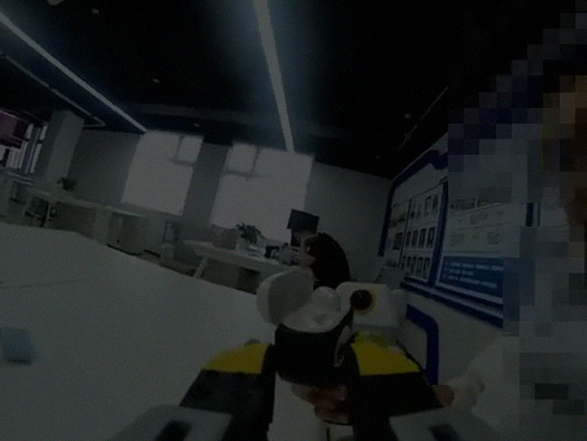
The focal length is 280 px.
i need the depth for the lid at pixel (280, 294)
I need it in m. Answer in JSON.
{"result_m": 0.13}
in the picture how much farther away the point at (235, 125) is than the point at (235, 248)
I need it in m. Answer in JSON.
{"result_m": 1.65}
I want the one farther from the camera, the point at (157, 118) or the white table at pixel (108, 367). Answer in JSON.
{"result": "point at (157, 118)"}
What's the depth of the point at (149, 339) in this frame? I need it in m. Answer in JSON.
{"result_m": 0.38}
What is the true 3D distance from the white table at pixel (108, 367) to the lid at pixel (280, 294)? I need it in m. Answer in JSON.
{"result_m": 0.31}
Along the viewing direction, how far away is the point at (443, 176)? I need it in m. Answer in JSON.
{"result_m": 2.60}
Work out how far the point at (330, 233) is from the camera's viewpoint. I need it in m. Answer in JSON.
{"result_m": 4.86}
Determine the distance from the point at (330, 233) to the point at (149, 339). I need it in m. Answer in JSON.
{"result_m": 4.57}
